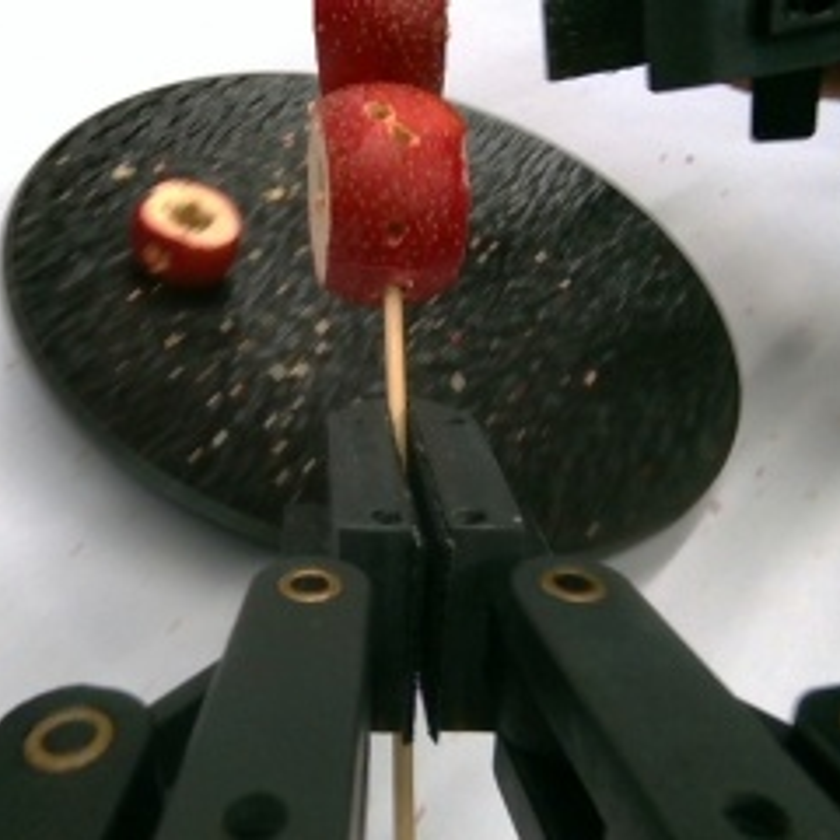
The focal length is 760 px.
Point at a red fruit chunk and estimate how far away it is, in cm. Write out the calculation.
Pixel: (187, 218)
Edge pixels: (134, 232), (239, 232)
Span in the image = 239 - 134 = 105 px
True span ≈ 2.8 cm
Depth = focal length · true span / span in the image = 760 · 2.8 / 105 = 20.3 cm
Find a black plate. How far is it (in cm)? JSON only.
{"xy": [572, 341], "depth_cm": 22.9}
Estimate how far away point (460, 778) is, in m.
0.150
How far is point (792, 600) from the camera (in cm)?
19.5
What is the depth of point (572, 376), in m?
0.218
